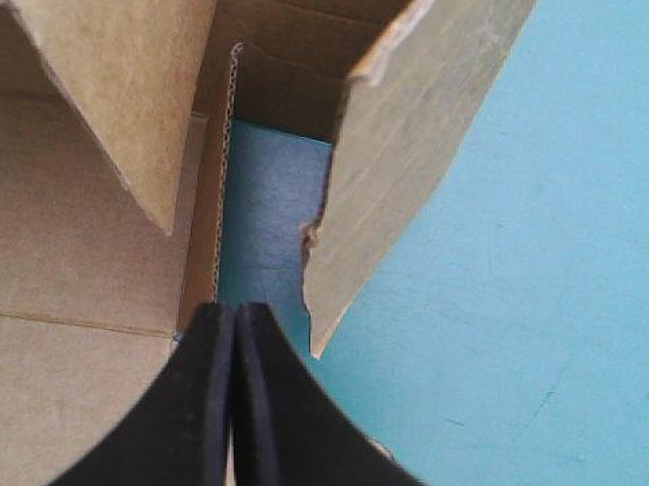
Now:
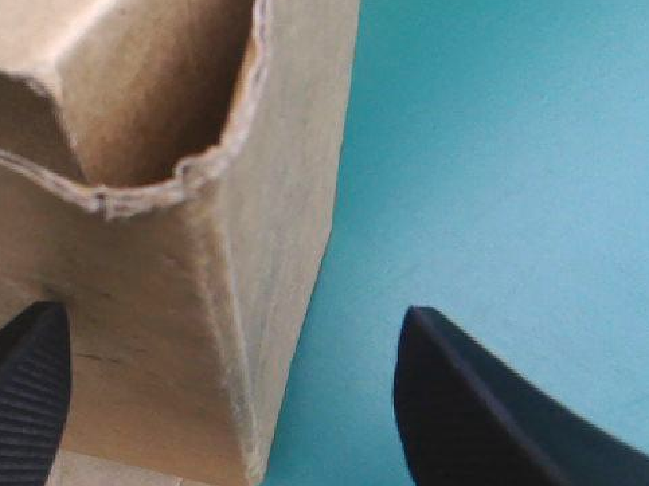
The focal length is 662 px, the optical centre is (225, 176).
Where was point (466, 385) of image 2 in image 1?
on the gripper
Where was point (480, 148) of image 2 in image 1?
hidden
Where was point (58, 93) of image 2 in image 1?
out of view
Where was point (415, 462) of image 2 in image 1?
on the gripper
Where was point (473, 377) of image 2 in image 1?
on the gripper
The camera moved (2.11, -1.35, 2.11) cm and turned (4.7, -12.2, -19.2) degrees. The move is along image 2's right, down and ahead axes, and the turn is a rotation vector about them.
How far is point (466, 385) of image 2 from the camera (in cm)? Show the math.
Match in image 1: it moves with the camera, so can't triangulate
Estimated depth ≈ 9.1 cm
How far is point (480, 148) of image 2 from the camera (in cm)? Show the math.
Match in image 1: hidden, so can't triangulate
Estimated depth ≈ 27.1 cm
